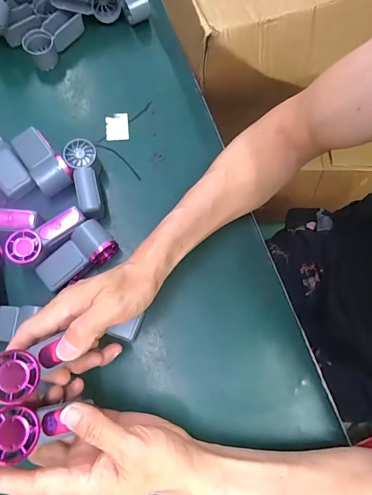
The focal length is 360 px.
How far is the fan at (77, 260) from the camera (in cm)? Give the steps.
Edges: (44, 284), (107, 232)
True size ≈ 9.8 cm
Size in the image = √((107 - 44)² + (284 - 232)²) = 82 px
Distance from the camera = focal length × true size / size in the image = 360 × 9.8 / 82 = 43.0 cm
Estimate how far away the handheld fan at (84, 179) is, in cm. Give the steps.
Edges: (75, 138), (101, 219)
True size ≈ 10.5 cm
Size in the image = √((101 - 75)² + (219 - 138)²) = 85 px
Distance from the camera = focal length × true size / size in the image = 360 × 10.5 / 85 = 44.5 cm
